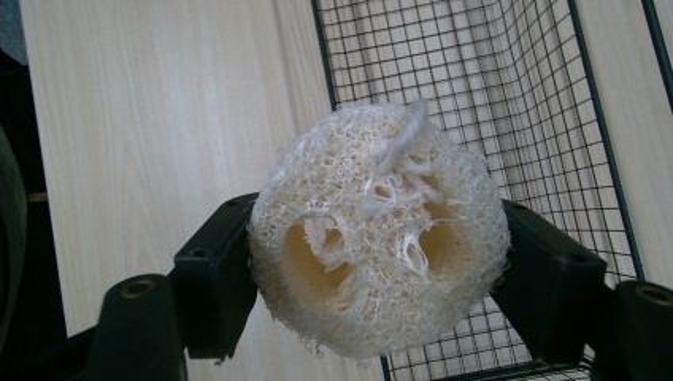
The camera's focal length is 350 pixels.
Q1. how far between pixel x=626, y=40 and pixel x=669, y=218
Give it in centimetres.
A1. Around 13.9 centimetres

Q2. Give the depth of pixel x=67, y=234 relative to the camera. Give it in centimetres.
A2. Around 27.5 centimetres

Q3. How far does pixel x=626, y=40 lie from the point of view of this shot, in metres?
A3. Around 0.265 metres

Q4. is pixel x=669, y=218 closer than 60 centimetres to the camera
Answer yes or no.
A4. Yes

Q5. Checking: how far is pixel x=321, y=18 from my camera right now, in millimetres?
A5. Around 278 millimetres

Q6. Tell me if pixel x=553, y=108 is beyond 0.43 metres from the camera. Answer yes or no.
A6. No

